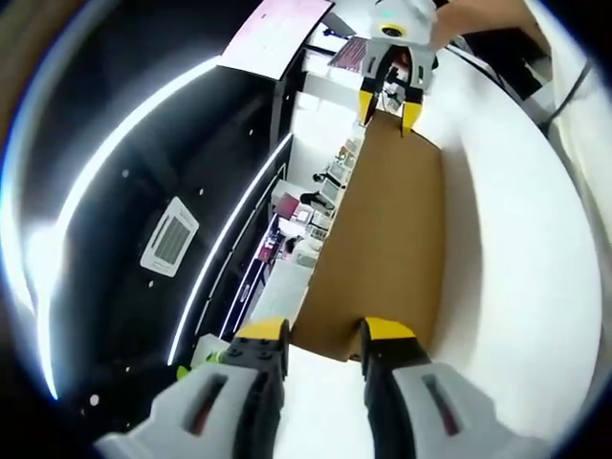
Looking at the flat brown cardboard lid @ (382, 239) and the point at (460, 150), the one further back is the point at (460, 150).
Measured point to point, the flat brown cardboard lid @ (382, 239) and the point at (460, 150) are 0.181 m apart.
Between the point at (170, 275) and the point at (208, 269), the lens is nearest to the point at (170, 275).
